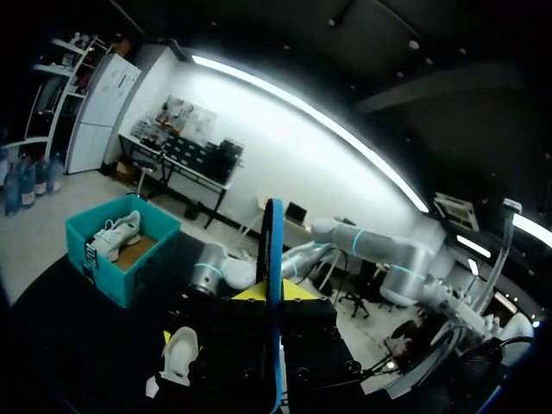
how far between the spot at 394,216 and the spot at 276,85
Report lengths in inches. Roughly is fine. 145 in.
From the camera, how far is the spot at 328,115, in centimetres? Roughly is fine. 253 cm.
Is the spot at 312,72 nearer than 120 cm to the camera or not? Nope.
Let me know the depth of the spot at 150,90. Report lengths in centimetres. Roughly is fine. 236 cm.
